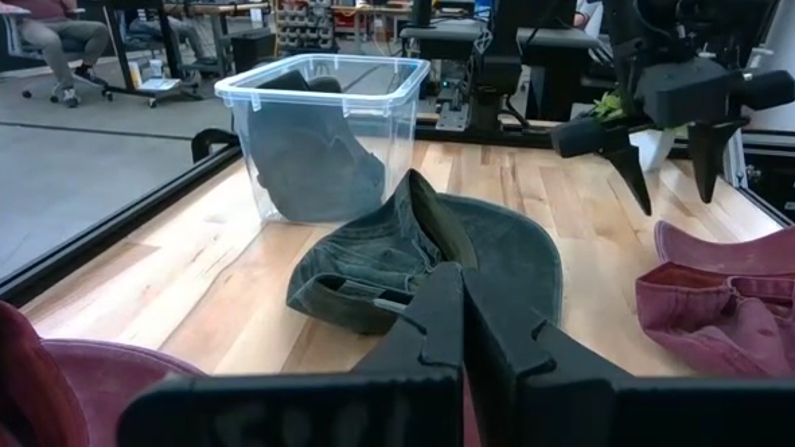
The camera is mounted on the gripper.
**Question:** From the fingertips, how far forward (along the gripper axis) is the maroon hat seen at [745, 303]?
**Answer:** I'd say 7.6 in.

**Question:** How far is the maroon hat seen at [745, 303] displaced sideways from the gripper fingers?
**Answer:** About 9.4 in right.

**Question:** In the wrist camera, up or down from the end effector centerline, how far is the maroon hat seen at [745, 303]?
**Answer:** 5.0 in down relative to the gripper axis.

